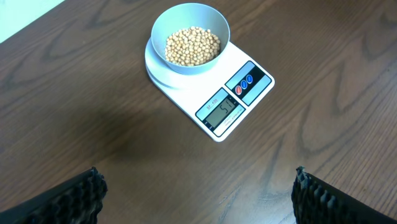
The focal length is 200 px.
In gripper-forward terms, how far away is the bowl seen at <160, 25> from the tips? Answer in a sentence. Along where the gripper points, the separation between its tips and the bowl seen at <160, 25> is 11.0 inches.
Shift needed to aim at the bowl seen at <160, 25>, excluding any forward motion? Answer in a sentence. The sideways and vertical offset from the gripper's axis to the bowl seen at <160, 25> is 2.5 inches to the left and 2.2 inches up.
